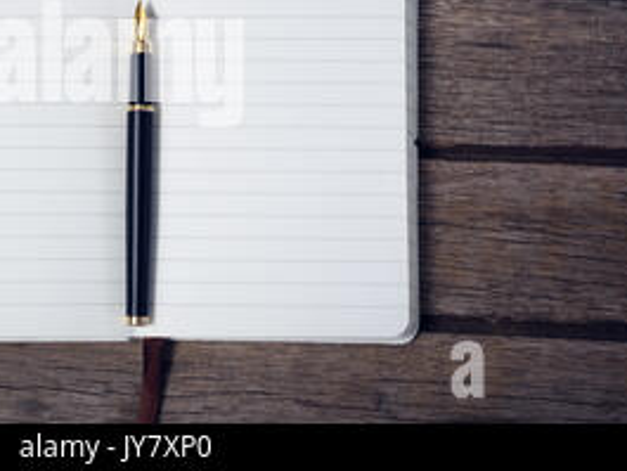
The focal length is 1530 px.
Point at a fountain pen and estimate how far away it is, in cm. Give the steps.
Position in the image: (140, 176)
Endpoints: (138, 325), (140, 1)
Size in pixels = √((140 − 138)² + (325 − 1)²) = 324 px
Physical size ≈ 11.9 cm
Distance = focal length × physical size / size in pixels = 1530 × 11.9 / 324 = 56.2 cm
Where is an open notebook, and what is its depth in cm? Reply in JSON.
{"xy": [57, 140], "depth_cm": 57.4}
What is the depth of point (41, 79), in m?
0.576
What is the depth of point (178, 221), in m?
0.566
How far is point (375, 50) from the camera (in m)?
0.568
